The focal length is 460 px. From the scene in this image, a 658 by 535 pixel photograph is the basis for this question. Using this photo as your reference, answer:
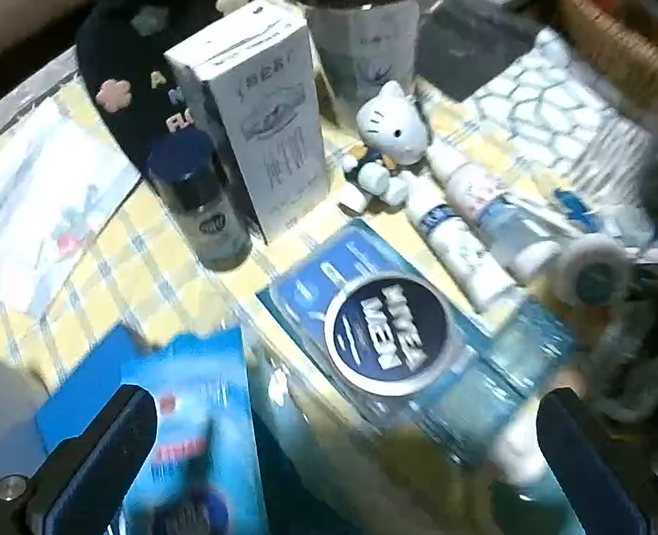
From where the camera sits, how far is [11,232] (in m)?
0.252

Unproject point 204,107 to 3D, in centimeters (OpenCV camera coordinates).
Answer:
(-5.6, -7.0, 19.1)

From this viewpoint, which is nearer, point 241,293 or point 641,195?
point 641,195

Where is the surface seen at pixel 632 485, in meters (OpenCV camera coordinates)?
(0.054, 0.040, 0.063)

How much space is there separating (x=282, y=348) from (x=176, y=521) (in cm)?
11.6

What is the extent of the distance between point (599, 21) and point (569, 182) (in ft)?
0.435

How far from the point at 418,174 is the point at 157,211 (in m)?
0.174

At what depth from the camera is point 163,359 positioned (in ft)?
0.613

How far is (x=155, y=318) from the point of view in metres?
0.259

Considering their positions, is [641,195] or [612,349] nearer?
[641,195]

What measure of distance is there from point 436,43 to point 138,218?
0.929ft

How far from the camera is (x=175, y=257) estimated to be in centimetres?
27.7

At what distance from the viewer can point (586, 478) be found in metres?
0.076

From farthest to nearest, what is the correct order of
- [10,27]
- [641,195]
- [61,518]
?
[10,27], [641,195], [61,518]

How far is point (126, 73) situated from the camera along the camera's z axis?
225mm

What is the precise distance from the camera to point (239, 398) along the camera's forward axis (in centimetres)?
16.6

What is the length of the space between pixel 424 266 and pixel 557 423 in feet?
0.567

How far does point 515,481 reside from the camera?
0.180 m

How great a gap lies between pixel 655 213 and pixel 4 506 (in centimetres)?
15.7

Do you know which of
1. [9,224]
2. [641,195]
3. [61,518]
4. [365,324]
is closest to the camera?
[61,518]

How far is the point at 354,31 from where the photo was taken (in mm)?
222

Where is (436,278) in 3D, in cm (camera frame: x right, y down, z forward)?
(6.0, 0.6, 25.6)

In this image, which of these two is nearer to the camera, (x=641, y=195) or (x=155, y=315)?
(x=641, y=195)
